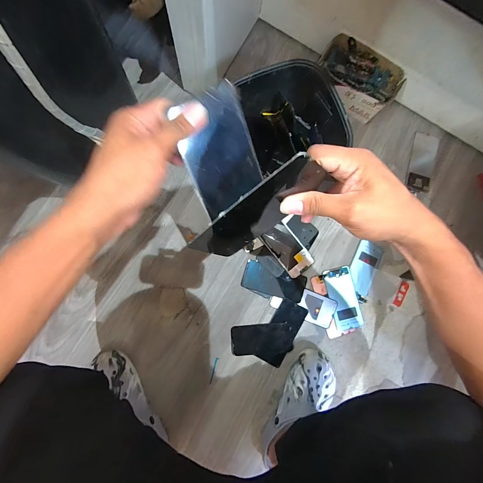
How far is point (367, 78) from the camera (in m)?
0.623
